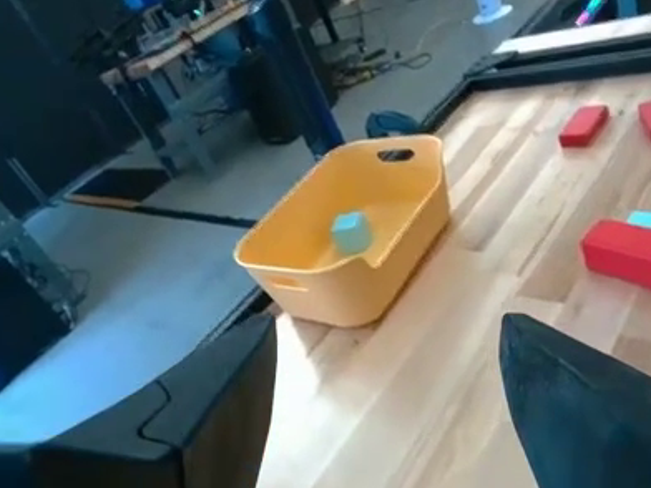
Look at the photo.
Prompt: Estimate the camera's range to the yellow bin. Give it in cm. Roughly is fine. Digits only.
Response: 59

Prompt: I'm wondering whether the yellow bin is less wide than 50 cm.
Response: Yes

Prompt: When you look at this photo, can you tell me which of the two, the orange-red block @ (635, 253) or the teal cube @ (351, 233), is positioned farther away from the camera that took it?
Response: teal cube

